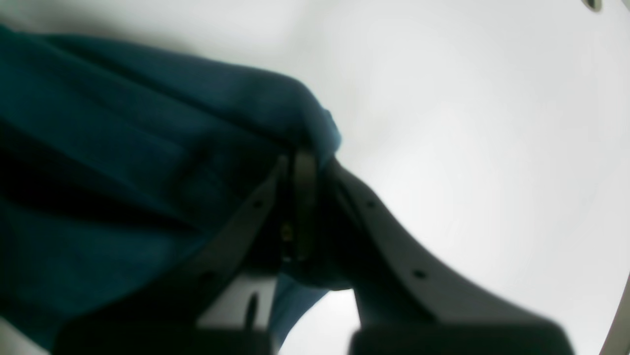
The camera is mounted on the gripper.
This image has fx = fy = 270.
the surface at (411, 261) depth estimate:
6 cm
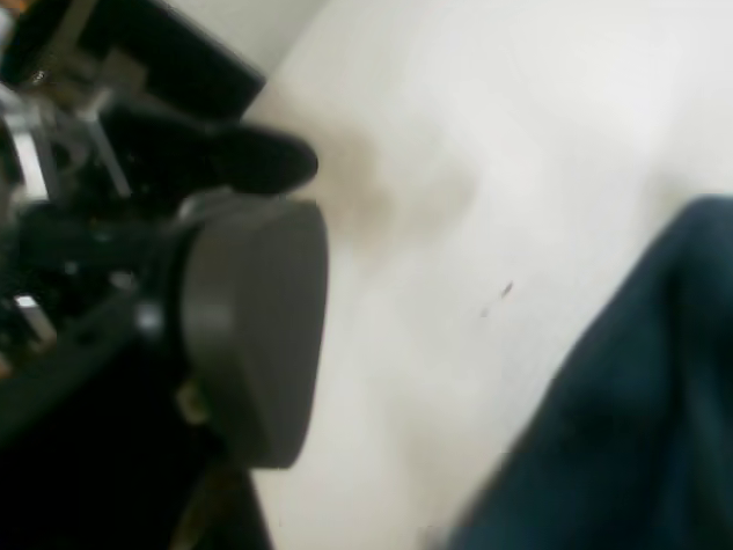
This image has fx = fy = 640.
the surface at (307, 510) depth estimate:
35 cm
